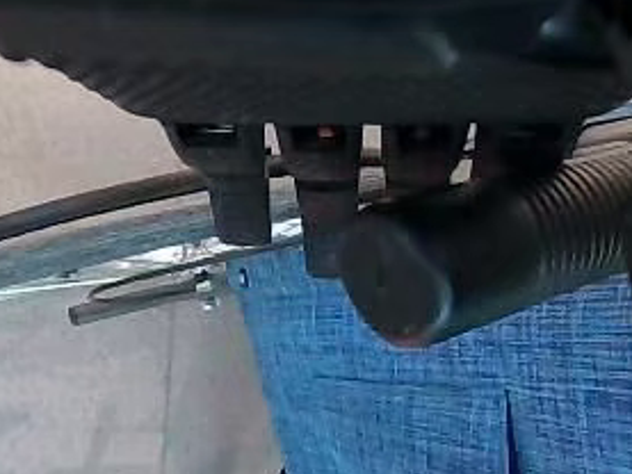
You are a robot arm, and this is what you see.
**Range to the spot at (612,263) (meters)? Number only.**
0.106

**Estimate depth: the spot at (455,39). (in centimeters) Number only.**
6.3

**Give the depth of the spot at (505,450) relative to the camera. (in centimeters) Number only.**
31.1

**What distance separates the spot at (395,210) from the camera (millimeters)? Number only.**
106

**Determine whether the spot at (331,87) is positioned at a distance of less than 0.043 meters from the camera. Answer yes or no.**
no

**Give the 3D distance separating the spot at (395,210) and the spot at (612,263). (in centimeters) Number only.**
3.5

